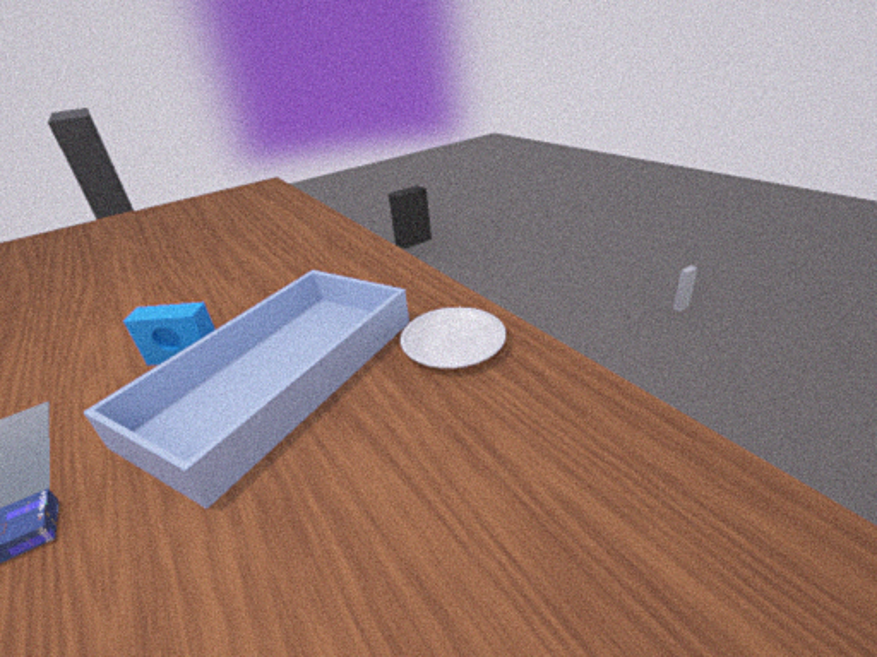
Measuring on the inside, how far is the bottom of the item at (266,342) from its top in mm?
49 millimeters

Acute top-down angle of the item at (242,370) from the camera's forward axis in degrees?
34°

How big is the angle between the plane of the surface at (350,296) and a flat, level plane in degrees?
89°

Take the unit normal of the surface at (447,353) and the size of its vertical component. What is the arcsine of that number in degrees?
89°

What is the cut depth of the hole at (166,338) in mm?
15 millimeters

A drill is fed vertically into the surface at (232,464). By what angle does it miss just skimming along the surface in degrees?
0°

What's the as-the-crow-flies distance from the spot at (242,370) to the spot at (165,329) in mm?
133 millimeters

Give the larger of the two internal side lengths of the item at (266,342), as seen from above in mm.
350 millimeters

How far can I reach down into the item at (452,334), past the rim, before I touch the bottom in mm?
16 millimeters

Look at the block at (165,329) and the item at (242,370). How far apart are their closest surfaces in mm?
29 millimeters

